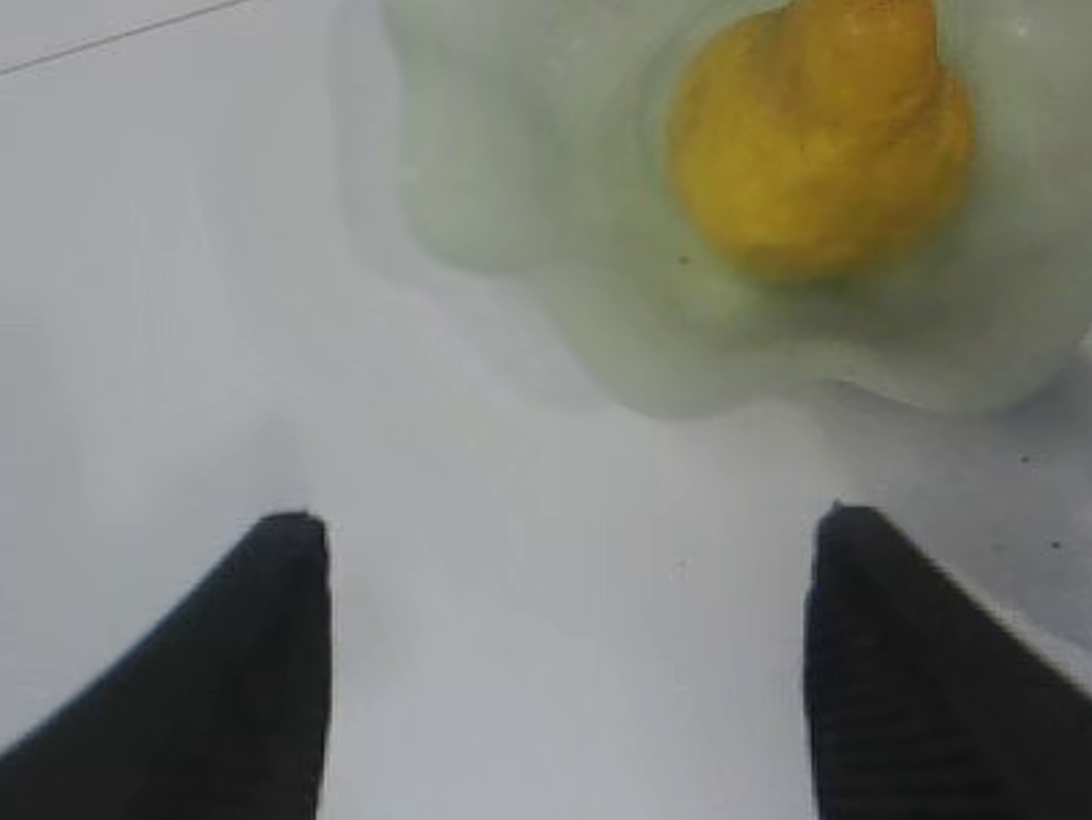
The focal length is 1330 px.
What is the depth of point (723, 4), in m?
0.398
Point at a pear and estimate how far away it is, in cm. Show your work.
Position in the image: (826, 134)
Edge pixels: (668, 182), (959, 79)
Span in the image = √((959 - 668)² + (182 - 79)²) = 309 px
Actual span ≈ 7.4 cm
Distance from the camera = focal length · actual span / span in the image = 1330 · 7.4 / 309 = 31.9 cm
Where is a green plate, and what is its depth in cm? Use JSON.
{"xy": [488, 107], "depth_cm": 36.7}
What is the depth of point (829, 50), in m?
0.295
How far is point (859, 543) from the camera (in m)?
0.110
